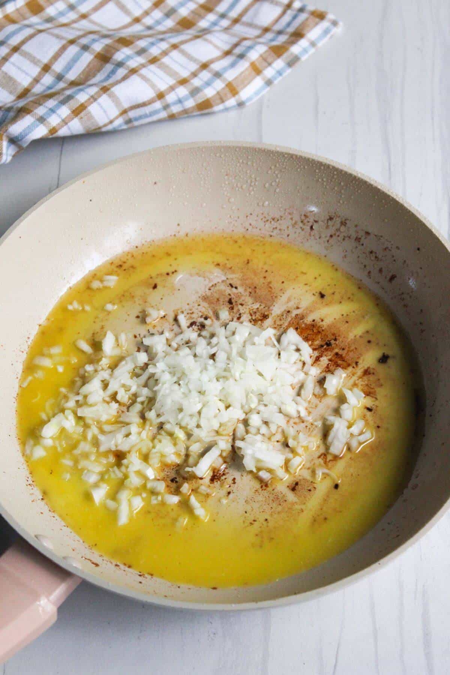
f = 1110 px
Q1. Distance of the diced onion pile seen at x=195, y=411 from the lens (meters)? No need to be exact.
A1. About 0.60 m.

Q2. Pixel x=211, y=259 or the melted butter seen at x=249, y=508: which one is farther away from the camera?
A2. Pixel x=211, y=259.

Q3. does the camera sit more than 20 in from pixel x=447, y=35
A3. Yes.

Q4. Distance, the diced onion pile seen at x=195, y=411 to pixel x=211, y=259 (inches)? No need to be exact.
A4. About 5 in.

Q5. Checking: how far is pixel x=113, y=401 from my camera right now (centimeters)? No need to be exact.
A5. About 62 cm.

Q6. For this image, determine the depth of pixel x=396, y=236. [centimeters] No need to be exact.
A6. About 66 cm.

